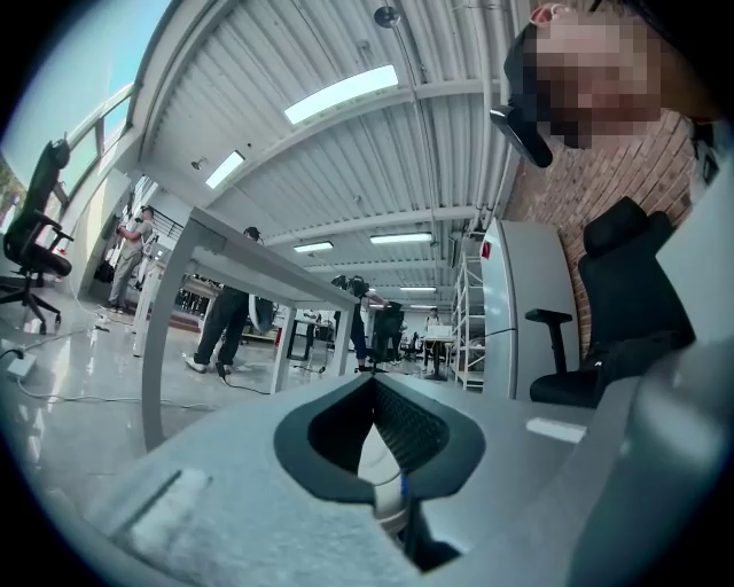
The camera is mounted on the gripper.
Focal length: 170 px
[request] Could you estimate how far pixel 210,263 is from the camera? (Unit: meters)
[reply] 0.59 metres.
[request] Determine whether pixel 482,300 or pixel 416,156 is closer to the camera.
[reply] Pixel 416,156.
[request] Is it pixel 336,210 or pixel 494,349 that's closer to the camera?
[reply] Pixel 494,349.
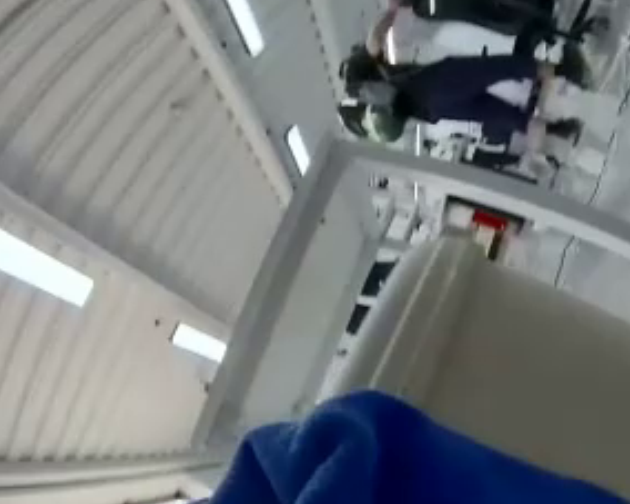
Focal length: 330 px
[request] Could you estimate how far pixel 21,225 is from the camera? (Unit: meters)
[reply] 1.79 metres.
[request] Determine whether pixel 9,363 or pixel 347,283 is closer to the camera.
[reply] Pixel 347,283.
[request] Is it pixel 38,469 or pixel 391,307 that's closer to the camera?
[reply] Pixel 391,307.
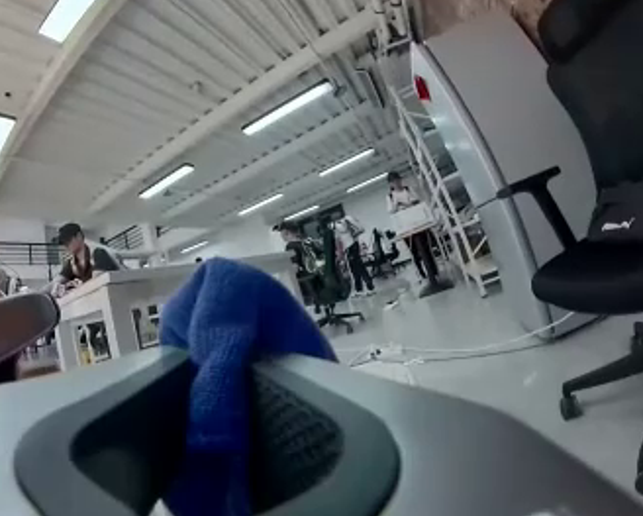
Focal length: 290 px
[request] Could you estimate how far pixel 379,10 is from the camera? (Unit: meters)
[reply] 2.12 metres.
[request] Determine whether pixel 128,336 or pixel 296,6 is closer to the camera.
[reply] Pixel 128,336.
[request] Is it pixel 157,144 or pixel 334,8 that's closer to the camera?
[reply] Pixel 334,8.
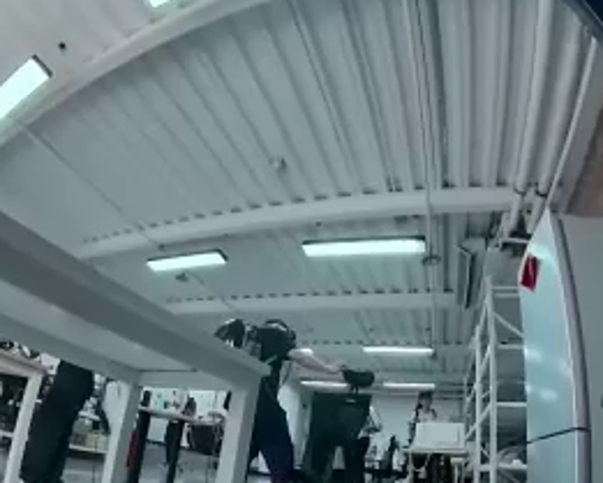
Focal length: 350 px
[request] Could you estimate how far pixel 527,47 is from the camera? (Unit: meters)
[reply] 1.93 metres.
[request] Determine whether pixel 447,306 or pixel 167,125 is closer to the camera.
[reply] Pixel 167,125.
[request] Is it pixel 218,310 or pixel 125,190 that's closer to the camera?
[reply] Pixel 125,190.
